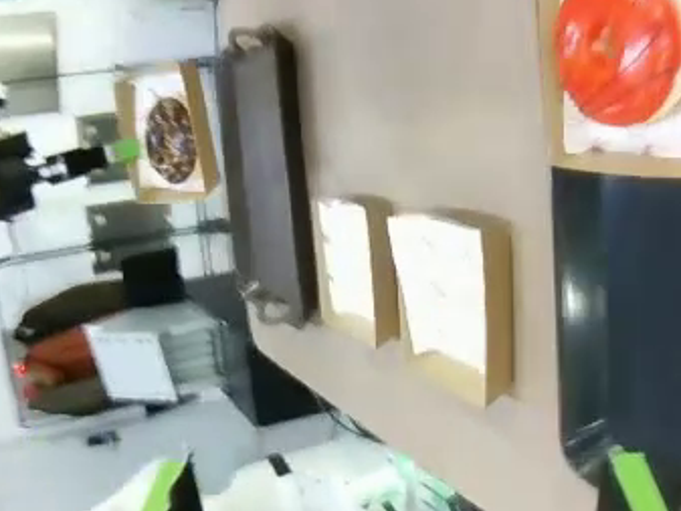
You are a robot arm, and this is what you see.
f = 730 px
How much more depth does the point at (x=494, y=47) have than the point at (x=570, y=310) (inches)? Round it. 3
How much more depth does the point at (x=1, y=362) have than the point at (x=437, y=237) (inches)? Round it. 142
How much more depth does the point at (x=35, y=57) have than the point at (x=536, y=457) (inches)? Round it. 143
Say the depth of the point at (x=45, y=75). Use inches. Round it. 166
